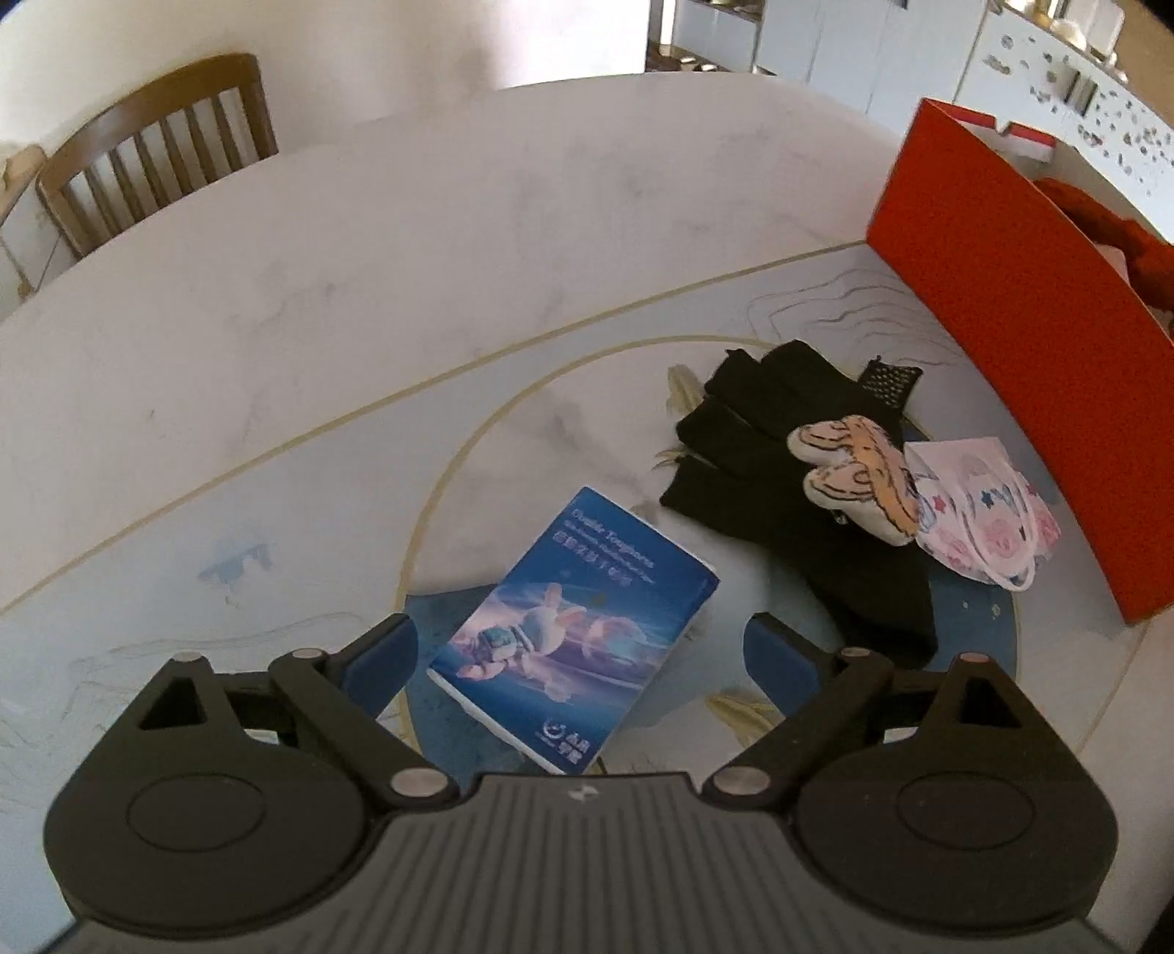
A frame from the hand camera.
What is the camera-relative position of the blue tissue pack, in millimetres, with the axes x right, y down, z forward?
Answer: [-2, 42, 148]
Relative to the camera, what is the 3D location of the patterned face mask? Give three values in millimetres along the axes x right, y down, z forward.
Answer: [177, 11, 196]
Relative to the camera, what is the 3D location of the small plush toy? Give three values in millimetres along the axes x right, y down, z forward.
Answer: [90, -5, 166]
